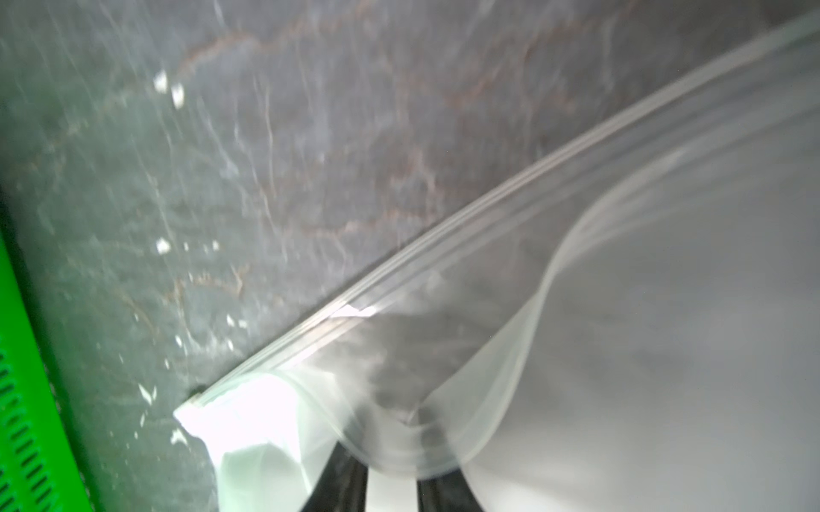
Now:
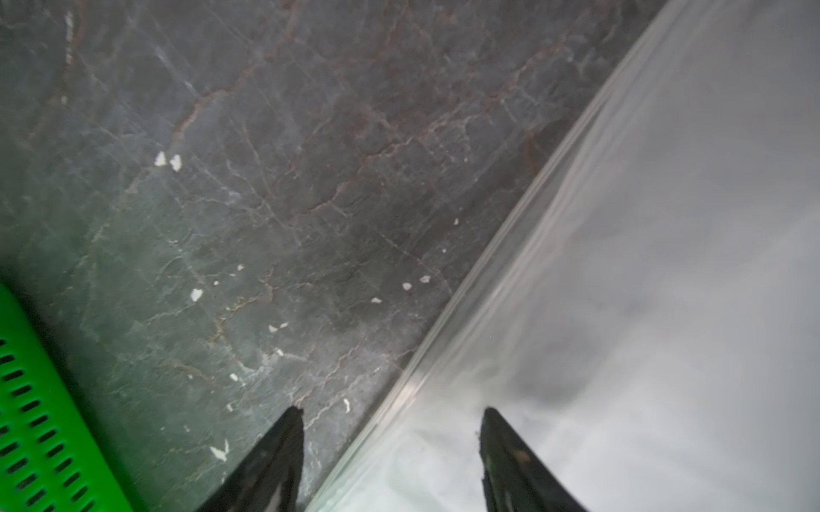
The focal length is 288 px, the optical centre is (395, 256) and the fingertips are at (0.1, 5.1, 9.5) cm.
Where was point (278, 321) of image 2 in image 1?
[238, 317]
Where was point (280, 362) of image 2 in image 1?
[228, 354]
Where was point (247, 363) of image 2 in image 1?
[194, 336]
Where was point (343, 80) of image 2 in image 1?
[403, 107]
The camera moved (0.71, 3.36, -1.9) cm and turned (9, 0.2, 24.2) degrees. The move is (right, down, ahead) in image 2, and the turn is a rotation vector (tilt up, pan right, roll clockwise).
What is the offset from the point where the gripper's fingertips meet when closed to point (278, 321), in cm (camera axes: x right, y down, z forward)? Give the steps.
Match in image 1: (238, 317)
Lens distortion: small
Corrected for the turn = (238, 317) rotated by (-9, -0.2, -24.2) degrees = (278, 430)
Shift in y = 430 - 321 = 109 px
Pixels from centre = 430 - 256 = 174 px
Depth = (focal length * move down - pixels from centre * move ahead) / shift = (288 * 3.36 - 174 * (-1.9)) / 109 = (967.68 - (-330.6)) / 109 = 1298.28 / 109 = 11.9 cm
Right of the camera: about -4.8 cm
Down from the camera: about 2.5 cm
Offset = (right, down, depth) - fingertips = (-4.8, 2.5, 11.9) - (0.1, 5.1, 9.5) = (-4.9, -2.6, 2.4) cm
Would the fingertips close on that exact spot? no
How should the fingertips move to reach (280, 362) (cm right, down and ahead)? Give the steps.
Match in image 1: (228, 354)
Lens distortion: small
Corrected for the turn = (228, 354) rotated by (-9, -0.2, -24.2) degrees = (282, 475)
Shift in y = 475 - 362 = 113 px
Pixels from centre = 475 - 256 = 219 px
Depth = (focal length * move down - pixels from centre * move ahead) / shift = (288 * 3.36 - 219 * (-1.9)) / 113 = (967.68 - (-416.1)) / 113 = 1383.78 / 113 = 12.2 cm
Right of the camera: about -4.9 cm
Down from the camera: about 4.2 cm
Offset = (right, down, depth) - fingertips = (-4.9, 4.2, 12.2) - (0.1, 5.1, 9.5) = (-5.0, -0.9, 2.7) cm
Would the fingertips close on that exact spot? no
